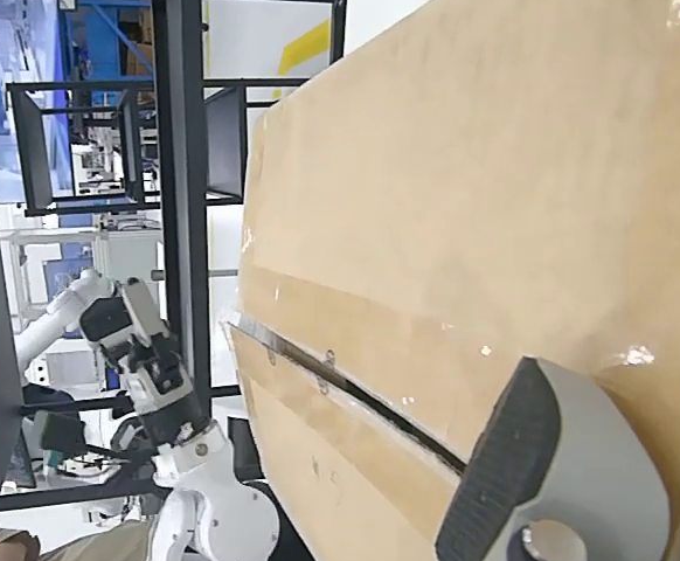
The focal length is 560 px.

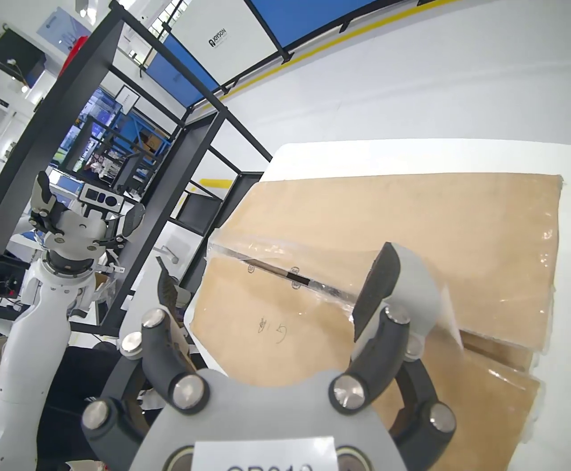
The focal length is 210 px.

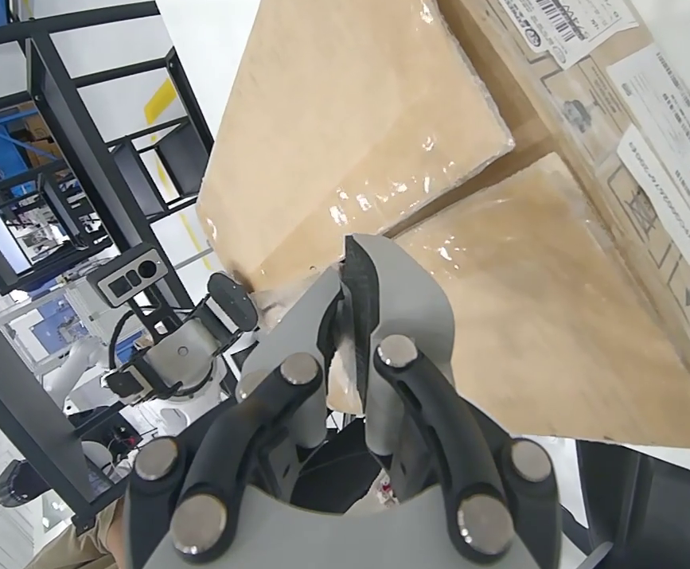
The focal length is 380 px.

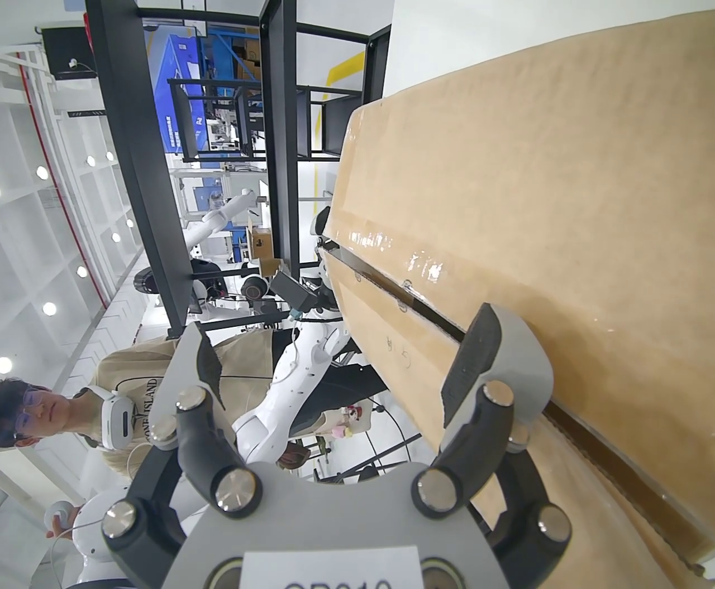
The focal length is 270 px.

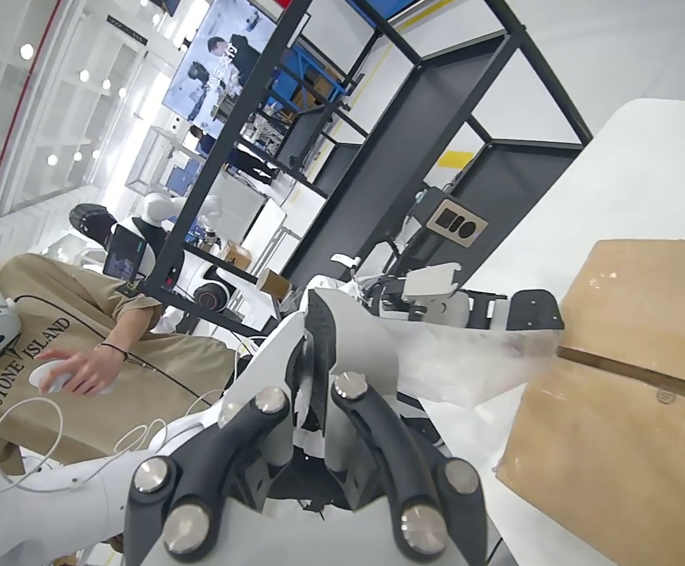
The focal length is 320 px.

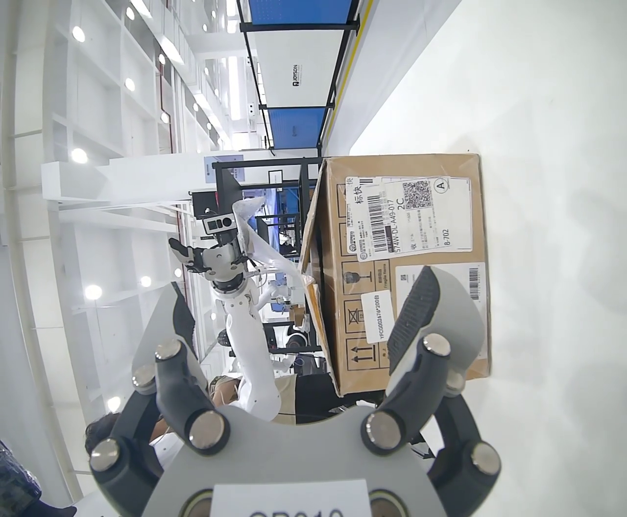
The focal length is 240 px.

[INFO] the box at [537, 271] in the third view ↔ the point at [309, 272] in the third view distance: 13.7 cm
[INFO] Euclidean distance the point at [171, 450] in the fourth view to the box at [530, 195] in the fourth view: 14.3 cm
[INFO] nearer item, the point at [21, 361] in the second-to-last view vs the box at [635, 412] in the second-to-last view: the box at [635, 412] in the second-to-last view
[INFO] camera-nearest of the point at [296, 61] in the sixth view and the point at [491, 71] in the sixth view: the point at [491, 71] in the sixth view
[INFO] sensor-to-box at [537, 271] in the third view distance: 12.7 cm
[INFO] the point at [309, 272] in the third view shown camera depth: 23.4 cm
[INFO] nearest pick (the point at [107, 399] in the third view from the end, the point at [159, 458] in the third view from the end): the point at [159, 458] in the third view from the end
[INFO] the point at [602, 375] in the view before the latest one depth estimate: 25.0 cm
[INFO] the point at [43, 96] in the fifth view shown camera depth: 374.6 cm
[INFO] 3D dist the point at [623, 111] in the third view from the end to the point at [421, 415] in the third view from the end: 17.7 cm
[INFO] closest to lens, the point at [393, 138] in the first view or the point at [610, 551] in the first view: the point at [610, 551] in the first view
